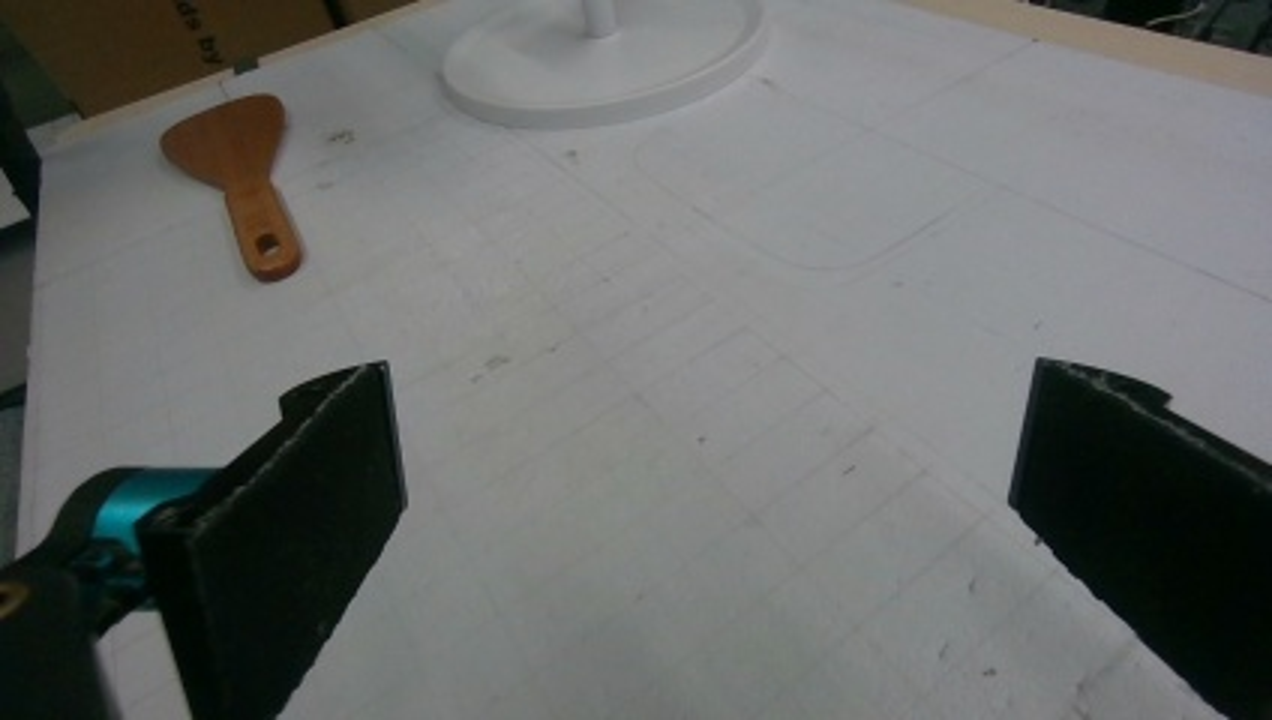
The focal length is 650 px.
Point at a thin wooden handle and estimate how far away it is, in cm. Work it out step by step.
Position in the image: (253, 202)
Edges: (237, 240), (288, 222)
Size in pixels = √((288 - 237)² + (240 - 222)²) = 54 px
Real size ≈ 2.5 cm
Distance from the camera = focal length × real size / size in pixels = 650 × 2.5 / 54 = 30.1 cm
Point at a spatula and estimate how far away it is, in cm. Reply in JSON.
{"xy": [223, 142], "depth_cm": 39.3}
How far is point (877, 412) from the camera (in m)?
0.20
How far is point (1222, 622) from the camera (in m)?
0.06
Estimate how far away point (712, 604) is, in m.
0.17
